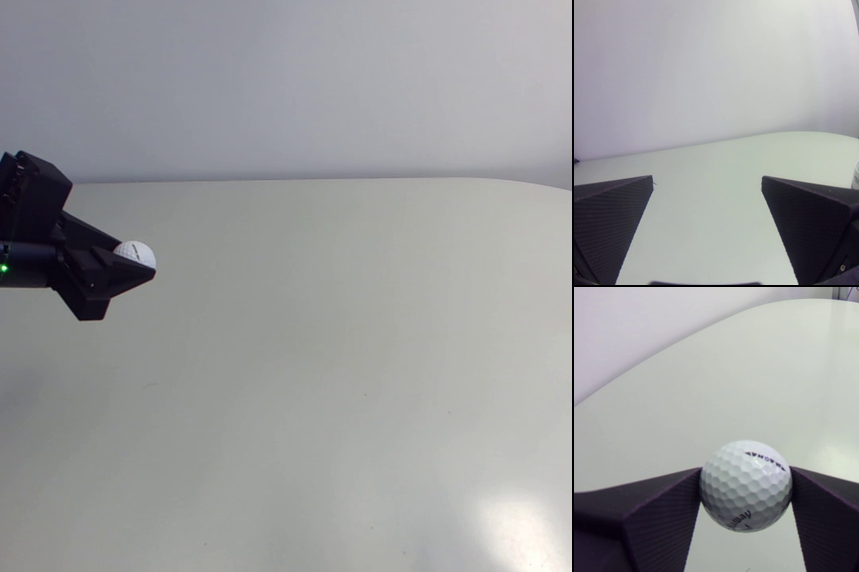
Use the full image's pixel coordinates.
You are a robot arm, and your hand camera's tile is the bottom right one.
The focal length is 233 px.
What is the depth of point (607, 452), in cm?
38.0
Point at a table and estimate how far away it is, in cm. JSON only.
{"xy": [815, 397], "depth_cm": 44.3}
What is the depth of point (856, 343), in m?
0.591
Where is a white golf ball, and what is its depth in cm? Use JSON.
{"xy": [745, 485], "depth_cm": 10.8}
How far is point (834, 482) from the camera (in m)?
0.087
